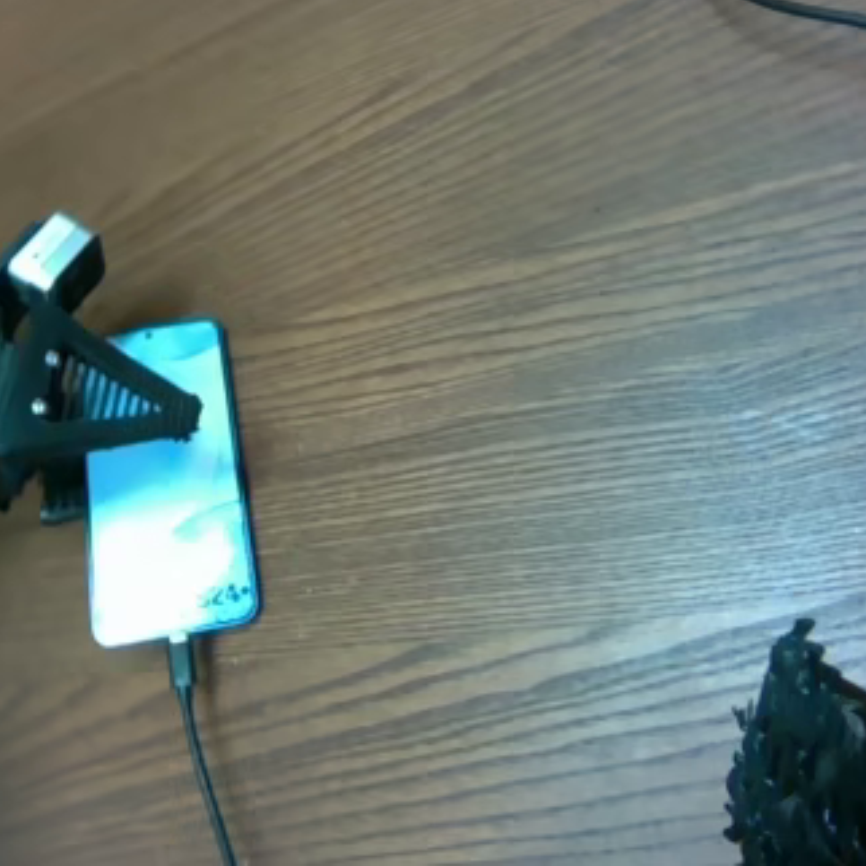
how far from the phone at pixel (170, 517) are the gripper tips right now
33.1 cm
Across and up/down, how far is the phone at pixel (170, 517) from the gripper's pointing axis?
left 7.9 cm and down 16.2 cm
